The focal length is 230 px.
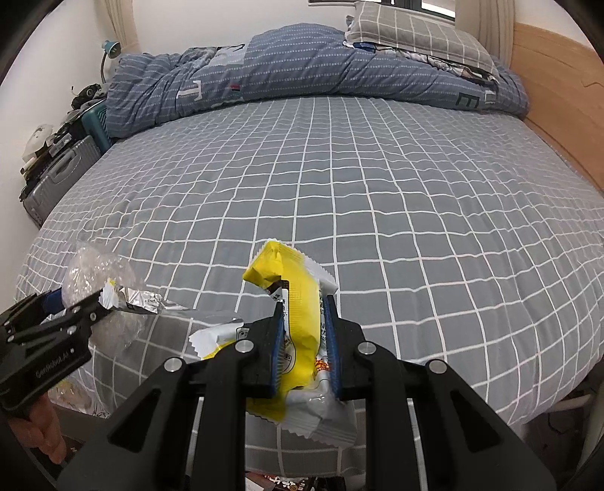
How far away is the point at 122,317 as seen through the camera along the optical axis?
120mm

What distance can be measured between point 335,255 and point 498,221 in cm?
26.2

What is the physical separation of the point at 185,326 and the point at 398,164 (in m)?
0.398

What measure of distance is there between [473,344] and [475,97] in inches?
37.65

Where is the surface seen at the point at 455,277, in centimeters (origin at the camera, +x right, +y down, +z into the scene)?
(16.2, 3.4, 21.7)

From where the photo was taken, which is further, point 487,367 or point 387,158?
point 387,158

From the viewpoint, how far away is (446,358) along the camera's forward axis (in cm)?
16.1

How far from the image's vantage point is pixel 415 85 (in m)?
0.616

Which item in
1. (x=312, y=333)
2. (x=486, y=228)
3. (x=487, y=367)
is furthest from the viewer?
(x=486, y=228)

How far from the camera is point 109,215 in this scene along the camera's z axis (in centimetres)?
34.7

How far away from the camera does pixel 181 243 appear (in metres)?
0.284

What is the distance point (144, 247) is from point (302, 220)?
9.30 inches

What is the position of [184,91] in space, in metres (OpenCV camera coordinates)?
(-0.485, -0.612, 0.674)

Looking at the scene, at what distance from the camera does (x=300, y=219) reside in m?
0.290

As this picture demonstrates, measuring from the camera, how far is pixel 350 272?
0.234 m

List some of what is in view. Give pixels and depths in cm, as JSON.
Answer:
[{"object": "wrapper", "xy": [302, 314], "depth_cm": 9.5}]

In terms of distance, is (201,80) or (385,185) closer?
(385,185)

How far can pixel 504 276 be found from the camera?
20.9 cm
